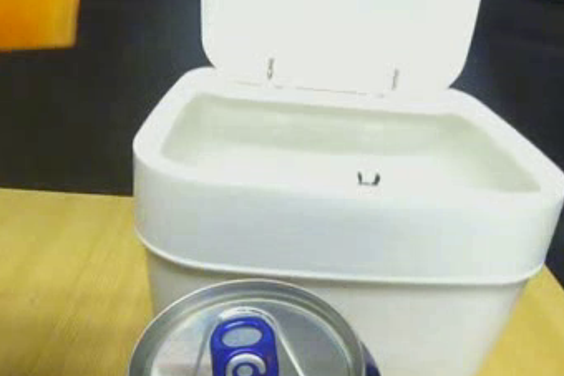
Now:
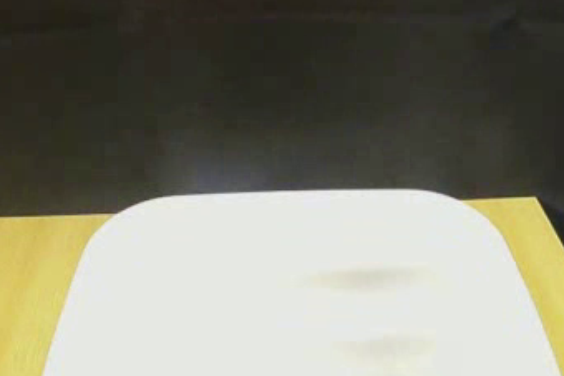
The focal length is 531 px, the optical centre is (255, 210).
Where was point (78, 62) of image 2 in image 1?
[154, 32]
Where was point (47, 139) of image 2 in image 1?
[104, 103]
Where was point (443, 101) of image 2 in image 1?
hidden
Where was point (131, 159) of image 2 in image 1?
hidden
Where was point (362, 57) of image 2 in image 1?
hidden
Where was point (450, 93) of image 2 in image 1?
hidden
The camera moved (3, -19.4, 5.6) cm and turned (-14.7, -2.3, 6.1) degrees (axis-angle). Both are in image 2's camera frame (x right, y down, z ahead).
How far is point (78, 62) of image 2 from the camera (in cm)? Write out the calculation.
In image 1: (154, 32)
Lens distortion: too large to triangulate
Estimated depth ≈ 41.5 cm
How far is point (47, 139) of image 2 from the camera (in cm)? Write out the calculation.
In image 1: (104, 103)
Lens distortion: too large to triangulate
Estimated depth ≈ 50.1 cm
